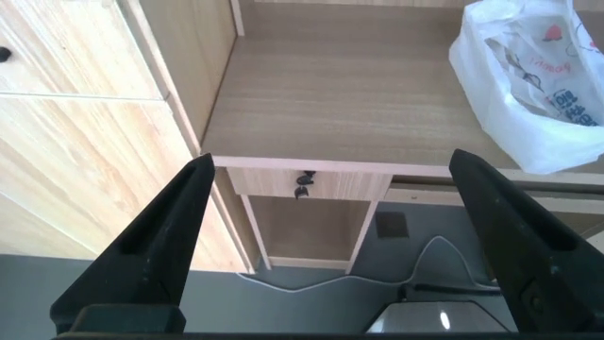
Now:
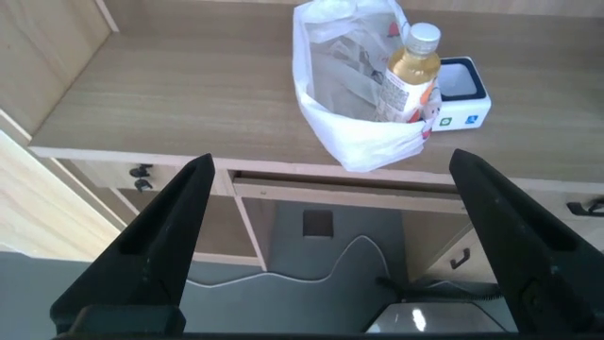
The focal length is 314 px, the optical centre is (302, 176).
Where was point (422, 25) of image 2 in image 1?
out of view
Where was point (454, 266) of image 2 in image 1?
hidden
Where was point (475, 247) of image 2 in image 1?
hidden
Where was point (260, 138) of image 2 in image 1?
[436, 143]
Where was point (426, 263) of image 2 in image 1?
hidden
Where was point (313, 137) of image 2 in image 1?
[487, 142]
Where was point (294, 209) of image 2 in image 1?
hidden
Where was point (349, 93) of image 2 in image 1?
hidden
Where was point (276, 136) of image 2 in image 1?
[451, 141]
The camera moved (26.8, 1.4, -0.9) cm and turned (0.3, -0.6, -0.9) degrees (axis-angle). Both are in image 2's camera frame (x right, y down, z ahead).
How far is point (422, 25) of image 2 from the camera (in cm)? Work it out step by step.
Match in image 1: out of view, so can't triangulate
Depth ≈ 35.9 cm
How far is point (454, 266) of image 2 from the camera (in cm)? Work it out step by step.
Match in image 1: hidden, so can't triangulate
Depth ≈ 76.6 cm
